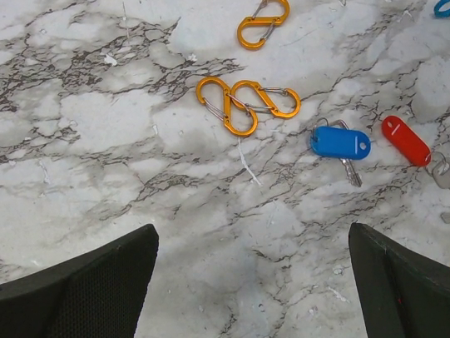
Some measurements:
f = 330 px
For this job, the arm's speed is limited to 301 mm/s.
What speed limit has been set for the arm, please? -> 301 mm/s
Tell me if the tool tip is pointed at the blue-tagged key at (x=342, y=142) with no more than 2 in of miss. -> nope
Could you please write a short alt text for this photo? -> Orange S-shaped clips lie near a key with a blue tag and a red tag.
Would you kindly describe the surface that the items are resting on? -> They are resting on a white surface with grey, marble-like veins.
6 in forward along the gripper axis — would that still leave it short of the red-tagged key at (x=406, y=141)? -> nope
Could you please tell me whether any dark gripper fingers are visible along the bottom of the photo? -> Yes, dark gripper fingers are visible at the bottom left and bottom right.
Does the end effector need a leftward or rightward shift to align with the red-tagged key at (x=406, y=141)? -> right
